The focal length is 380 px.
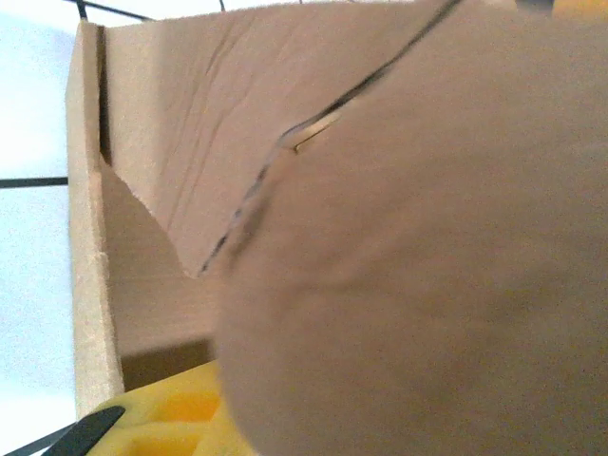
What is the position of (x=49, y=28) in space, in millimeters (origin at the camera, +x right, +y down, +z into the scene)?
(-123, -98, 181)

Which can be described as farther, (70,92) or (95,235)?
(70,92)

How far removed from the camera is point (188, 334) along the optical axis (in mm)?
181

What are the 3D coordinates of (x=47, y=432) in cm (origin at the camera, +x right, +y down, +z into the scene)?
(-9.3, 7.4, 13.6)

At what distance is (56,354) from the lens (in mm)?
145

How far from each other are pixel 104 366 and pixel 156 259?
2.95 inches

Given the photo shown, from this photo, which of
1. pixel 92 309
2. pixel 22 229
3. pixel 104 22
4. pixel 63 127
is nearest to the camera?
pixel 92 309

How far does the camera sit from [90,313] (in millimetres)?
128

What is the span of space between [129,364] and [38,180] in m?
0.088

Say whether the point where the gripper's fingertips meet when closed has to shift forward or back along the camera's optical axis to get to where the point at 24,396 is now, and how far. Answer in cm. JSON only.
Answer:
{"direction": "forward", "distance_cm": 4.1}

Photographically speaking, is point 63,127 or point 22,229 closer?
point 22,229

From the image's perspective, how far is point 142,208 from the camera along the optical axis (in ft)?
0.604

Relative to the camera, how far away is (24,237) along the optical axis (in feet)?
0.490

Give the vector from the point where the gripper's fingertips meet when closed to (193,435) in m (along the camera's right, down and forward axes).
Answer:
(-0.018, -0.002, -0.035)

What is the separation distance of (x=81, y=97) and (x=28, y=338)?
93mm

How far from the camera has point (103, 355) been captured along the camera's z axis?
0.114 m

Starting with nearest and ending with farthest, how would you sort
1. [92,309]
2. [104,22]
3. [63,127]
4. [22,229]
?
[92,309], [22,229], [63,127], [104,22]

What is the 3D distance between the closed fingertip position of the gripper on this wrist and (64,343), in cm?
11.0

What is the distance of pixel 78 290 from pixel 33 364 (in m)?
0.031

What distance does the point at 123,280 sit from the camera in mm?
169

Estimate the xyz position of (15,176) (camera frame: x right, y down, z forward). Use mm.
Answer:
(-118, -22, 154)

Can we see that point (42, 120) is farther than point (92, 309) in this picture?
Yes

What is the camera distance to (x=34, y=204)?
0.155 m

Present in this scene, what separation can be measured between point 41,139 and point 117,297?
0.078 metres

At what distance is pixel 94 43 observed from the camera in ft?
0.447

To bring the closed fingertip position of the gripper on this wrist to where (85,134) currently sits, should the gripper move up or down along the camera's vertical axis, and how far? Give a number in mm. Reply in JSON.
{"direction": "up", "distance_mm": 69}

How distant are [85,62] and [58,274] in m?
0.084
